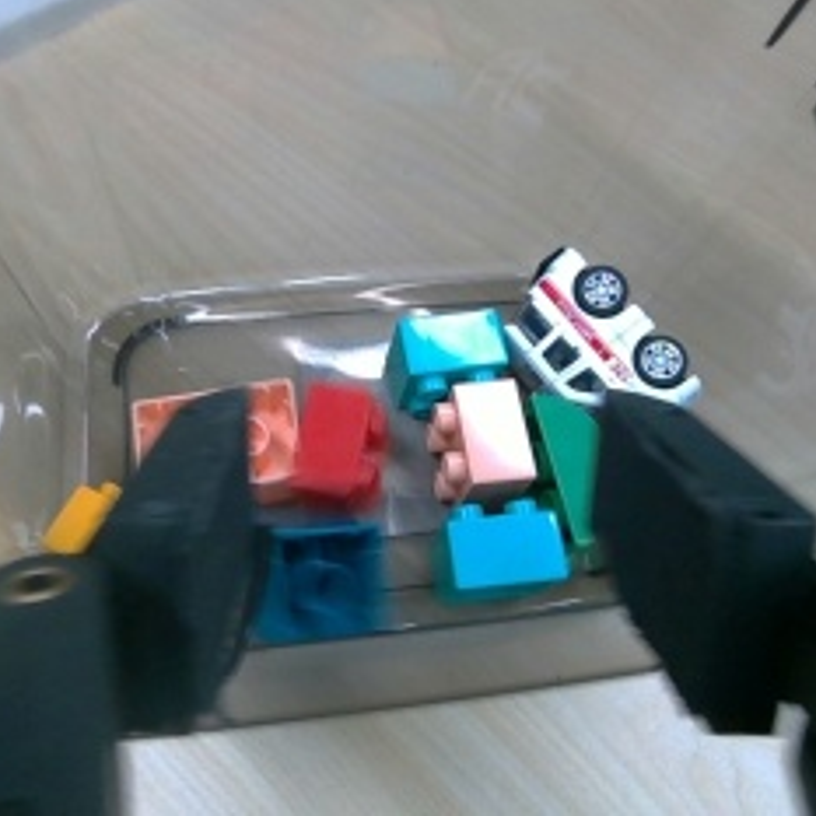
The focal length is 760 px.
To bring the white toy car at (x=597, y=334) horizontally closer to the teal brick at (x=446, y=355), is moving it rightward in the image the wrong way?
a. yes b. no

a

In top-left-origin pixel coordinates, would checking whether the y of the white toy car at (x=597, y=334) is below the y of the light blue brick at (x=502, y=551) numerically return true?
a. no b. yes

b

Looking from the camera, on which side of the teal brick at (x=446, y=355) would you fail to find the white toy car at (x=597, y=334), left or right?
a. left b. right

a

